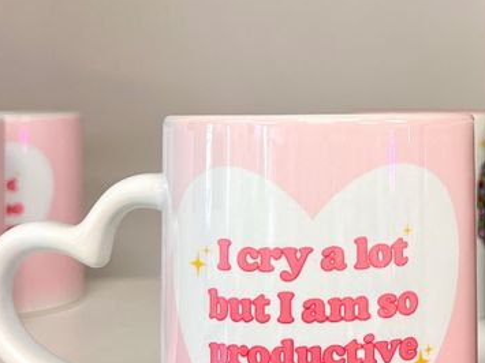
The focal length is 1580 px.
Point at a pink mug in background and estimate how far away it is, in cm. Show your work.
Position in the image: (44, 199)
Opposite edges: (41, 112), (48, 307)
Size in pixels = √((48 − 41)² + (307 − 112)²) = 195 px
Actual size ≈ 9.5 cm
Distance from the camera = focal length × actual size / size in pixels = 1580 × 9.5 / 195 = 77.0 cm
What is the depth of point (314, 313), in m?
0.449
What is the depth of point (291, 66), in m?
0.907
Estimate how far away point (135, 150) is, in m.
0.903
